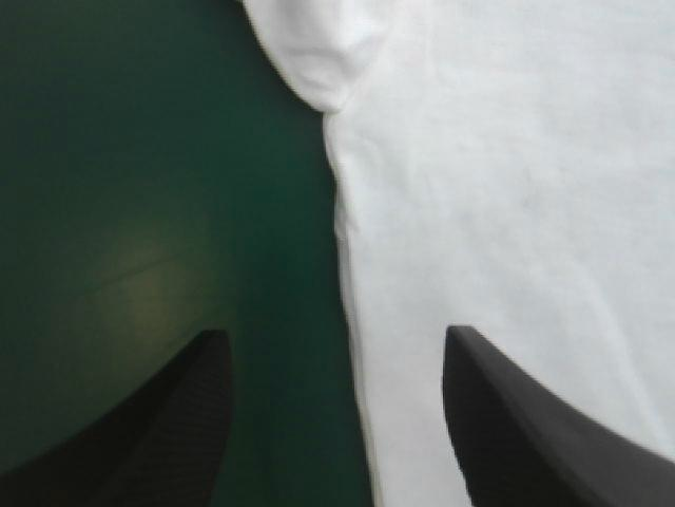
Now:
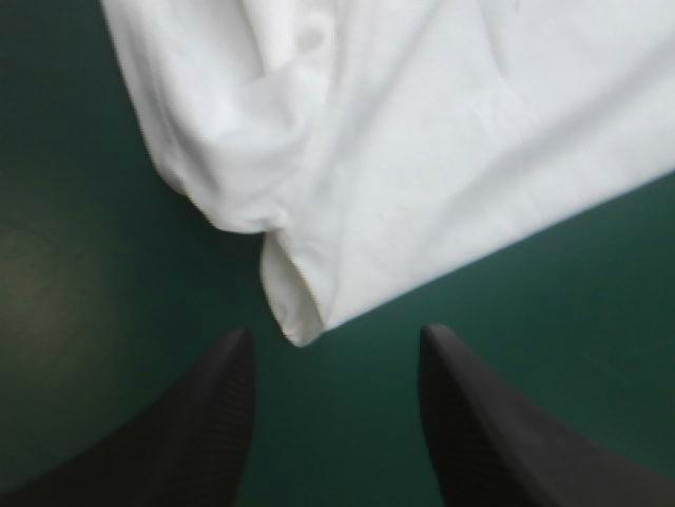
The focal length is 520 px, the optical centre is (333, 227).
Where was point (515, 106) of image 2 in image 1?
out of view
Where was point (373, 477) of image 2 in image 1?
out of view
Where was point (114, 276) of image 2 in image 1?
out of view
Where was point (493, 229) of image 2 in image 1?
out of view
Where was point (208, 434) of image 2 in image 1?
on the gripper
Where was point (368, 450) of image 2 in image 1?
out of view
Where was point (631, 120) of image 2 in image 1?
out of view
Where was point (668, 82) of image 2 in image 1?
out of view
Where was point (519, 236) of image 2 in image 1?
out of view
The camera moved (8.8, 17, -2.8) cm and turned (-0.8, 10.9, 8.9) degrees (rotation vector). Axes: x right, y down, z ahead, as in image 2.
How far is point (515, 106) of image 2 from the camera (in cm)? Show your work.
In image 1: out of view, so can't triangulate
Depth by eye ≈ 23.5 cm
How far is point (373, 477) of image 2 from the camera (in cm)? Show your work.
In image 1: out of view, so can't triangulate
Depth by eye ≈ 25.2 cm
